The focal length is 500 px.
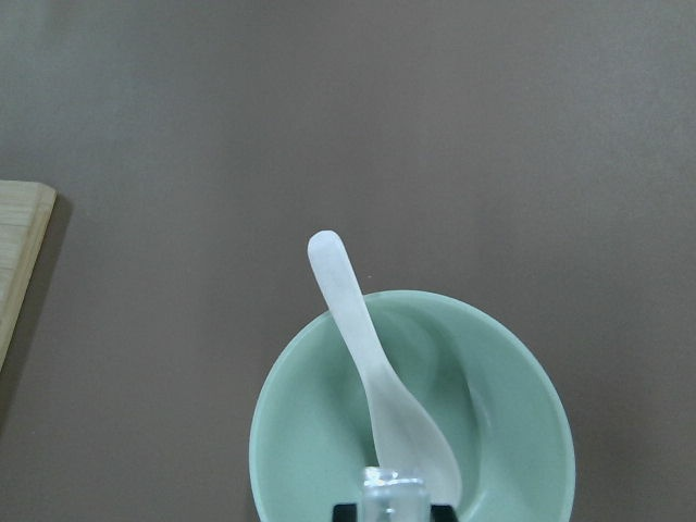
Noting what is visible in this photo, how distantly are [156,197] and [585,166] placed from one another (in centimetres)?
27.5

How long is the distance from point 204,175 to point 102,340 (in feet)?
0.42

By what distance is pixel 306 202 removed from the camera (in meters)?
0.32

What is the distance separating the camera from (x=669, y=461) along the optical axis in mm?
234

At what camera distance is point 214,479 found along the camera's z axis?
0.936ft

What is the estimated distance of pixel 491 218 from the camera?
286mm

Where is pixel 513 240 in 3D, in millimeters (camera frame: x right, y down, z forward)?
(91, -10, 279)

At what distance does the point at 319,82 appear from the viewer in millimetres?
340

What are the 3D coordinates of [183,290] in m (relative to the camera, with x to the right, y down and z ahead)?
(-0.107, 0.020, 0.323)

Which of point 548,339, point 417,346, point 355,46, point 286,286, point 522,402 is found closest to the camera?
point 522,402

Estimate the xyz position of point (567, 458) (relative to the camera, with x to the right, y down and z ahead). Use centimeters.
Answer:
(8.3, 7.6, 19.1)

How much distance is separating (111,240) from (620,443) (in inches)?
13.00

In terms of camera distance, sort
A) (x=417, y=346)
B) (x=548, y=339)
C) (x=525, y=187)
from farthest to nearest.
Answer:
(x=525, y=187), (x=548, y=339), (x=417, y=346)

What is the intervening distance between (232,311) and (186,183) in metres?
0.10

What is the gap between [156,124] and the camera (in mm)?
367

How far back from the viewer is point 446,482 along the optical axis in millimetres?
227

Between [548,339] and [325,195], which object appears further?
[325,195]

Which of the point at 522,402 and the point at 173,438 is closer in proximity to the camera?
the point at 522,402

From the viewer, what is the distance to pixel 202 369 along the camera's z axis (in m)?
0.30

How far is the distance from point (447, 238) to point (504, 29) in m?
0.14

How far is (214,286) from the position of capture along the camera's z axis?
0.32 m

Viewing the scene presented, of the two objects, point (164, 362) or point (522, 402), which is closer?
point (522, 402)

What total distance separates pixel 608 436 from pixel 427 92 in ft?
0.72
